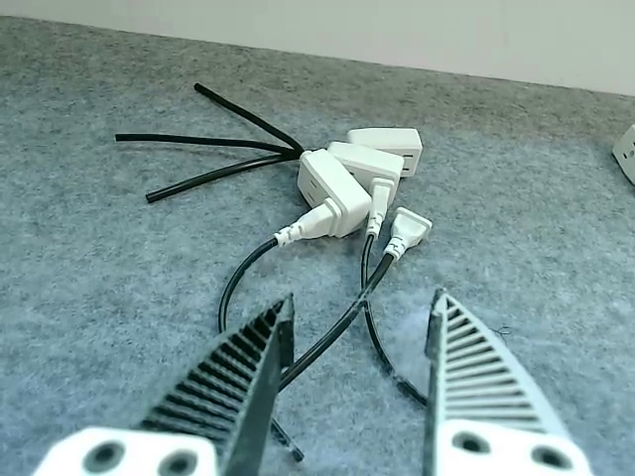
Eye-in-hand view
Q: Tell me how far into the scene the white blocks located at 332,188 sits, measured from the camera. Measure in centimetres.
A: 24.6 centimetres
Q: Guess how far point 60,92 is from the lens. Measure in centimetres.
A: 31.3 centimetres
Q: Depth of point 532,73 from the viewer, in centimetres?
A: 43.9 centimetres
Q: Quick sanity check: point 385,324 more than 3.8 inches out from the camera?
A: yes
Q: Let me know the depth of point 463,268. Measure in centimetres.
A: 25.9 centimetres
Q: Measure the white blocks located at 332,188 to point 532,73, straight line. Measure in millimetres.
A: 309 millimetres
